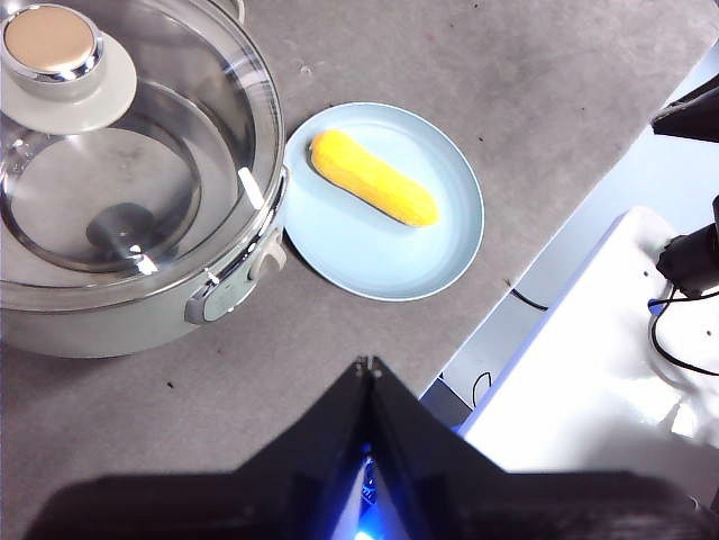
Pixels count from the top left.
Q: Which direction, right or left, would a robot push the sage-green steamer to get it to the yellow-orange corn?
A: right
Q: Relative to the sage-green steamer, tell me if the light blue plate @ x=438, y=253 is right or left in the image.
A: right
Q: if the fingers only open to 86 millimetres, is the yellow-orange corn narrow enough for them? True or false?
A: true
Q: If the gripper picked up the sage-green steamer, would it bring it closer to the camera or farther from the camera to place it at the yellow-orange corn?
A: farther
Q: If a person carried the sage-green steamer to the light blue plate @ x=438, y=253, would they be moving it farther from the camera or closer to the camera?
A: farther
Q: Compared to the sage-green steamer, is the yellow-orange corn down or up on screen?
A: up
